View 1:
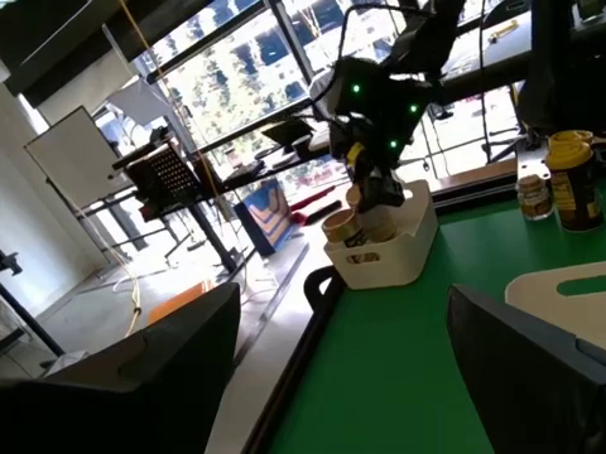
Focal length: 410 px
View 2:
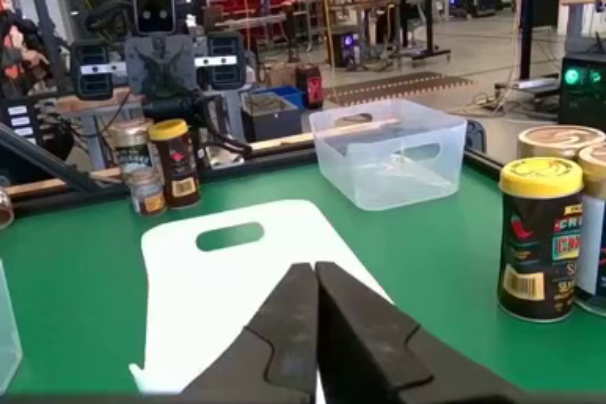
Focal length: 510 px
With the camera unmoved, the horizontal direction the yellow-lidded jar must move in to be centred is left.
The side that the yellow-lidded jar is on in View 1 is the right.
